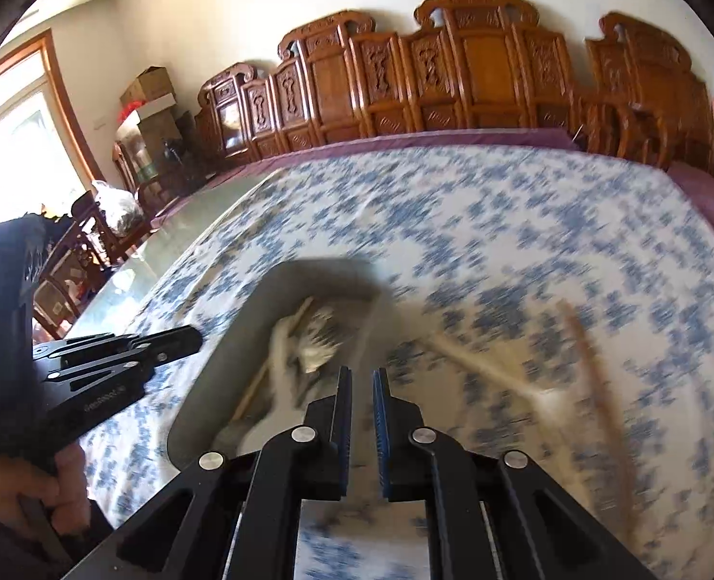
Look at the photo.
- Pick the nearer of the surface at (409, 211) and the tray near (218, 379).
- The tray near (218, 379) is closest.
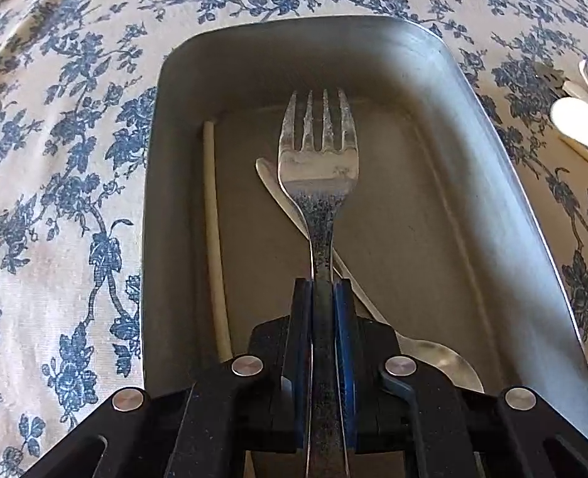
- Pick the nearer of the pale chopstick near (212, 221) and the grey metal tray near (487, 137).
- The grey metal tray is closest.
